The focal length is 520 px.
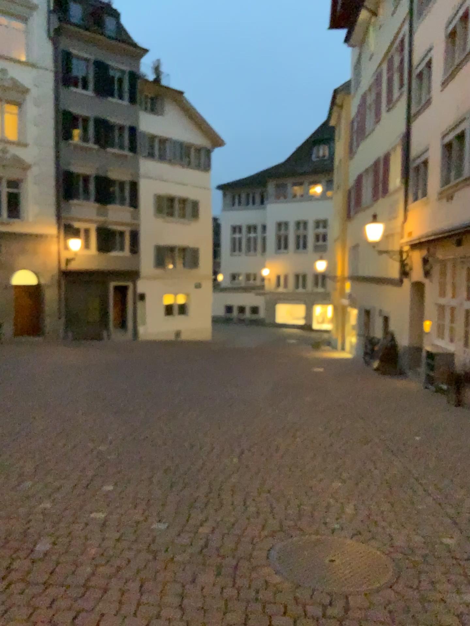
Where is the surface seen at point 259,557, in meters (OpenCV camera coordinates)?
(0.15, 1.45, 3.02)

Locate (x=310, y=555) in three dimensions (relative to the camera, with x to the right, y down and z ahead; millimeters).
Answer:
(452, 1466, 3090)

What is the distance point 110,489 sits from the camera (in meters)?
4.04

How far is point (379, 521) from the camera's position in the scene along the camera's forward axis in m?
3.68

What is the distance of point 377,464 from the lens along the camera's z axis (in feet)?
16.4

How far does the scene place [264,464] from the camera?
4910mm

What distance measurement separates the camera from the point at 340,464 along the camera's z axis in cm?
497

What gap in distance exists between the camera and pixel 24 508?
11.7 feet

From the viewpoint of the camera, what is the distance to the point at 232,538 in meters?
3.26

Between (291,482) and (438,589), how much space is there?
1.79 metres

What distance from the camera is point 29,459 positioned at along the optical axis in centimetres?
466

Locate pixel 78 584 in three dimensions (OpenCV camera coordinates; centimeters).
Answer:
(-78, 139, 262)

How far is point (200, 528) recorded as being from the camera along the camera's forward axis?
134 inches

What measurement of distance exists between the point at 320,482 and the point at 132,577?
7.14 feet
